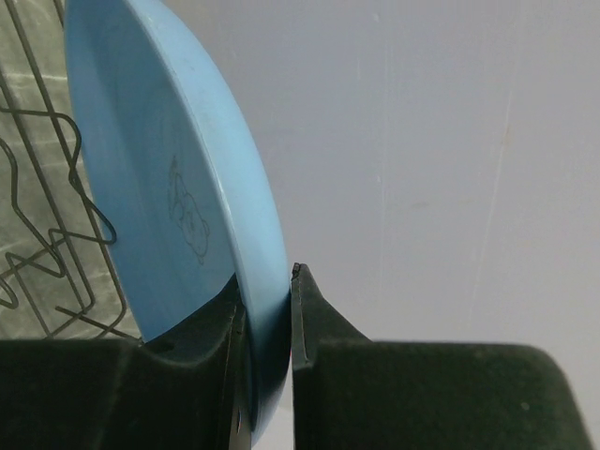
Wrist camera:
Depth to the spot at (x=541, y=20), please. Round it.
The camera is 19cm from the spot at (x=541, y=20).
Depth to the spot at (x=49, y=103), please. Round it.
The camera is 28cm from the spot at (x=49, y=103).
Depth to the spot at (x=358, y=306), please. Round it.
The camera is 33cm from the spot at (x=358, y=306).
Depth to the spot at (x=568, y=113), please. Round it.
The camera is 20cm from the spot at (x=568, y=113).
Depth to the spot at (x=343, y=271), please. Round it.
The camera is 32cm from the spot at (x=343, y=271).
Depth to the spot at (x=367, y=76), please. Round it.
The camera is 24cm from the spot at (x=367, y=76).
